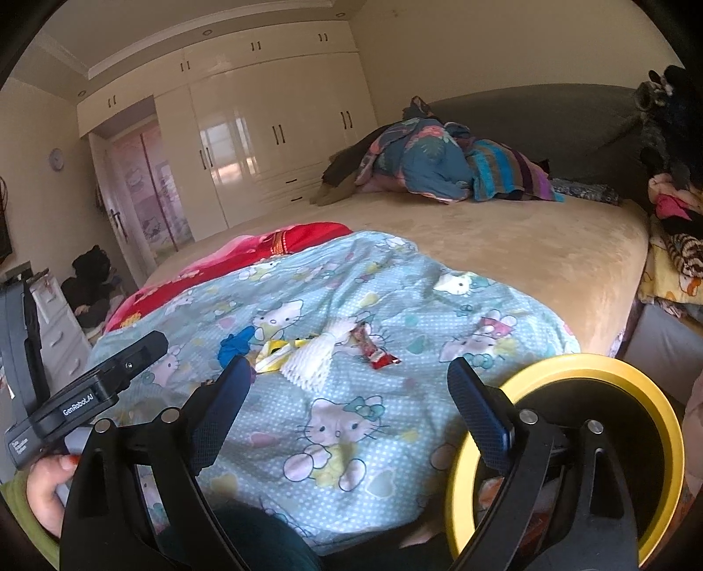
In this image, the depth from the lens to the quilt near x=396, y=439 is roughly 0.222 metres.
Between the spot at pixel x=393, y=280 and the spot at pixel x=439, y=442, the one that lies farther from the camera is the spot at pixel x=393, y=280.
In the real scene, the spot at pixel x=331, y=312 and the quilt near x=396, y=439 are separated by 0.260 metres, point to point.
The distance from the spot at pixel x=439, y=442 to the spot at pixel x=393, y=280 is 0.312 metres.
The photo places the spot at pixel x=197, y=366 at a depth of 0.378 metres.
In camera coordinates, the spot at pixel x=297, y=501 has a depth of 0.186 metres.
